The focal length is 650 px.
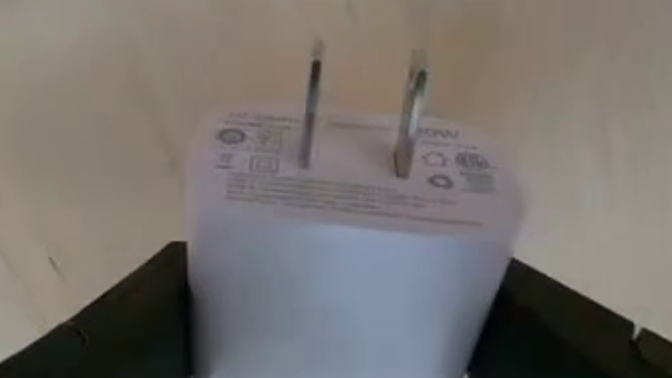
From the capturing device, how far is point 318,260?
79 millimetres

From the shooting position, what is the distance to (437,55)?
11.2cm

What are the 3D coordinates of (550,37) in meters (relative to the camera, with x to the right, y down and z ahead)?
(0.035, -0.025, 0.112)

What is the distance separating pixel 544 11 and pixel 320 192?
0.055m

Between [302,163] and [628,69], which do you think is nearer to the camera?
[302,163]

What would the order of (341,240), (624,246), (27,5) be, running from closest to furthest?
(341,240) → (27,5) → (624,246)

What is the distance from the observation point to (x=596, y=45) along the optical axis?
0.368ft

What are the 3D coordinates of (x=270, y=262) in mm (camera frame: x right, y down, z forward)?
(-8, 9, 79)

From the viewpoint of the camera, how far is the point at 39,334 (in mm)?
136

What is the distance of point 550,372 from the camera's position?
0.077 m

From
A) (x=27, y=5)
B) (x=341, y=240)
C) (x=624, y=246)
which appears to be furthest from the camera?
(x=624, y=246)

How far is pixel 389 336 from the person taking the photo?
3.39 inches

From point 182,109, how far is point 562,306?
0.070 m

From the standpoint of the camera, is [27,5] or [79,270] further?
[79,270]

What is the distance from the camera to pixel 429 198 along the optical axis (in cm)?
8.1

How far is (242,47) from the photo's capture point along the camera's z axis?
11.1cm

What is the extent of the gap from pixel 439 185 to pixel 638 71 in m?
0.053

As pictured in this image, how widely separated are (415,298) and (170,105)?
2.31 inches

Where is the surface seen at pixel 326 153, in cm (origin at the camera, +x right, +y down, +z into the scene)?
(-0.1, -0.4, 8.3)

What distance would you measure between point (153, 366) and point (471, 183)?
0.044 metres

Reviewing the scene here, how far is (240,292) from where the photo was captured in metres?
0.082

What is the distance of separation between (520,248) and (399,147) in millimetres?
54
